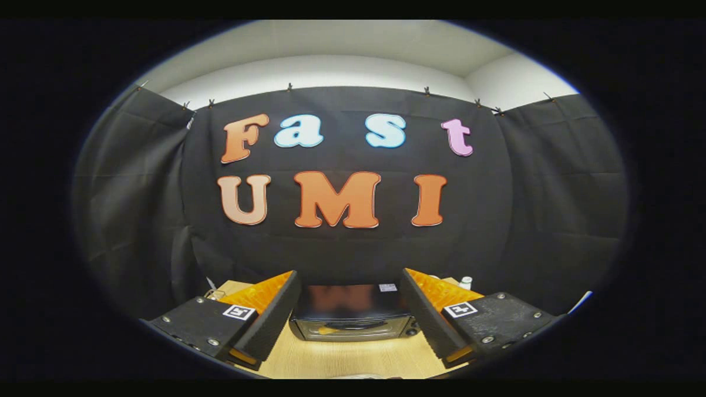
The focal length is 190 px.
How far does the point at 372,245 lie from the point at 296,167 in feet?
1.899

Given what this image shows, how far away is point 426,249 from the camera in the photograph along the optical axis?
3.068ft

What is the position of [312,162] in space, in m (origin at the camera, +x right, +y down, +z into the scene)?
(-0.194, -0.202, 0.904)

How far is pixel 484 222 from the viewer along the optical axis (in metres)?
0.933

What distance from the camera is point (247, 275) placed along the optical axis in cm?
93.0

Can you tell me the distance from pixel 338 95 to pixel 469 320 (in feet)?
3.608

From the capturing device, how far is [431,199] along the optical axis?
0.924 metres

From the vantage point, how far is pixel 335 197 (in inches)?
35.93

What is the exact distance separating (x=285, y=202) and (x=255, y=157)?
0.324 m

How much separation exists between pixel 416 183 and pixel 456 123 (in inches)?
19.73

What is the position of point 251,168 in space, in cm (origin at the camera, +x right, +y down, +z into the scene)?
(-53.1, -18.4, 89.8)

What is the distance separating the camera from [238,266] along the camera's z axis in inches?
36.54

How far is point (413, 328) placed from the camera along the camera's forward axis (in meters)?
0.457

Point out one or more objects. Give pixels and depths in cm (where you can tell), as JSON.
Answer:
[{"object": "wooden table", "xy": [345, 357]}, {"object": "dark toaster oven", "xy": [350, 317], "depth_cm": 44.5}, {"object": "thin cable", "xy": [212, 290]}]

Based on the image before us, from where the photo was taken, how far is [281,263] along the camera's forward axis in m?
0.928
